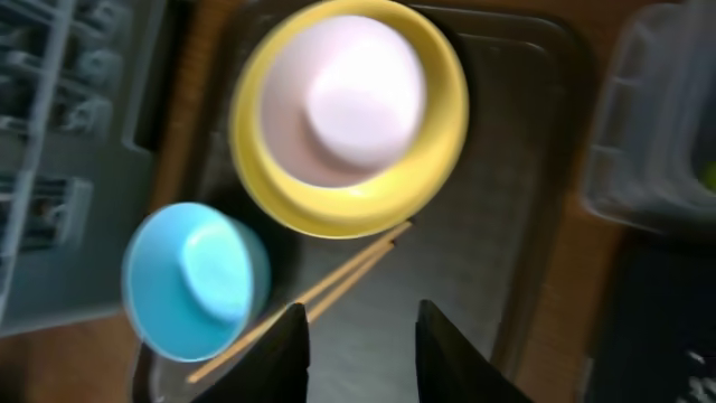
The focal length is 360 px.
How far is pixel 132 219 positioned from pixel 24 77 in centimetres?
13.8

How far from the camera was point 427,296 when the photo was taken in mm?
266

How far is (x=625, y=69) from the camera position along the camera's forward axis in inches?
9.27

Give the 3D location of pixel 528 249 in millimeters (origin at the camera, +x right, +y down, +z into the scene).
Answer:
(119, 34, 247)

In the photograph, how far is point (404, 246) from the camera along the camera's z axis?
273 millimetres

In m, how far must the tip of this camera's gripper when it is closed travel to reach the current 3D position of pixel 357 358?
0.204

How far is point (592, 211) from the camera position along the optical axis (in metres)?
0.237

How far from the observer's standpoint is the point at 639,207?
225 mm

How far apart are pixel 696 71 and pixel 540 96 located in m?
0.112

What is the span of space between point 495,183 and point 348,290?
136 millimetres

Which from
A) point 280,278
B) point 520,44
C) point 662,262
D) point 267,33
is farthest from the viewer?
point 267,33

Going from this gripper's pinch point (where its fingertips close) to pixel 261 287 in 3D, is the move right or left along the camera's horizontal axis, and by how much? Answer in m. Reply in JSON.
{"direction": "left", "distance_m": 0.071}

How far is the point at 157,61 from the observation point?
1.100ft

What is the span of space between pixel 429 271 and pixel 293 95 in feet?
0.561

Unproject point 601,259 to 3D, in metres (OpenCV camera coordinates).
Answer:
(0.161, 0.039, 0.234)

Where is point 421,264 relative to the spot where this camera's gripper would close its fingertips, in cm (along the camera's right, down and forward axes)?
(4.9, 1.3, 17.4)

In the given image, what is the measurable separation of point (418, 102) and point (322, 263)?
144mm

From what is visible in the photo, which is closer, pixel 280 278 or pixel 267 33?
pixel 280 278

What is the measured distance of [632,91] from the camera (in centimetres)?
23.3

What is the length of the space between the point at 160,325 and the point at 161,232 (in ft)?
0.245

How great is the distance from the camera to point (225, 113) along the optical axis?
33.1cm

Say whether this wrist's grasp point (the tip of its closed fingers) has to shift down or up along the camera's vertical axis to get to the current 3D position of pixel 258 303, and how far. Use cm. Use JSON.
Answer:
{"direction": "down", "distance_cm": 4.6}

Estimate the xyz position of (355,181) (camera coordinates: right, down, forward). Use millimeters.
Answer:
(0, -13, 266)

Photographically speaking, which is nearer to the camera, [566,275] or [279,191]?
[566,275]

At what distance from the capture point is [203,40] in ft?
1.137

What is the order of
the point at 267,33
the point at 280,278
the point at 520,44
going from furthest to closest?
1. the point at 267,33
2. the point at 280,278
3. the point at 520,44
